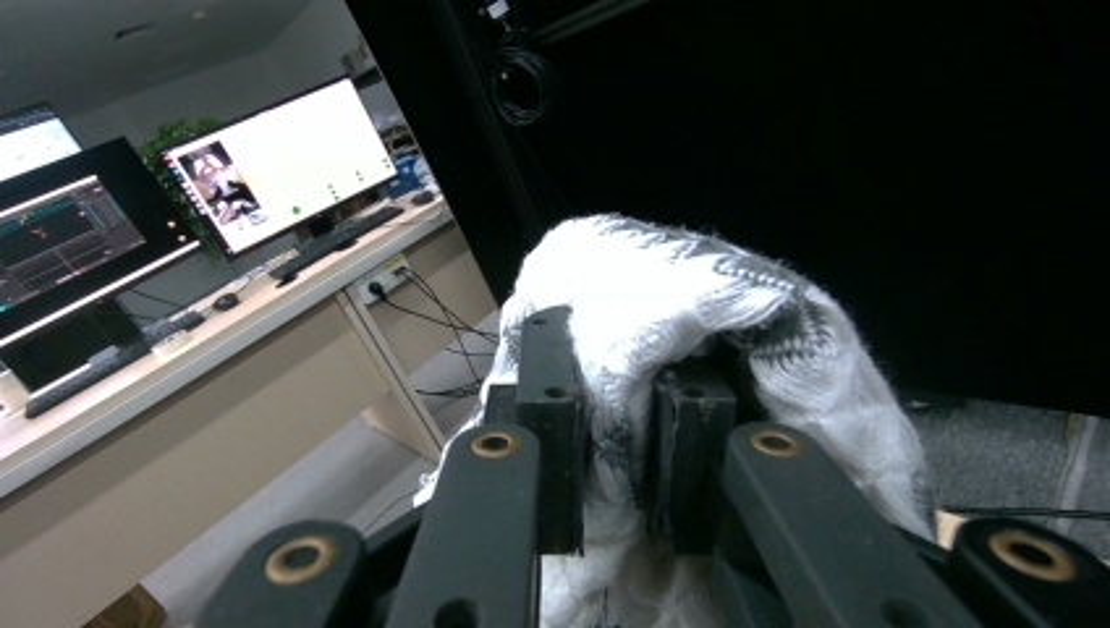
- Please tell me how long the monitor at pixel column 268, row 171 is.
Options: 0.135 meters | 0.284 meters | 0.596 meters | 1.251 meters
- 0.596 meters
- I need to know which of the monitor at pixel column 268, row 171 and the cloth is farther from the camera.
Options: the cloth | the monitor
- the monitor
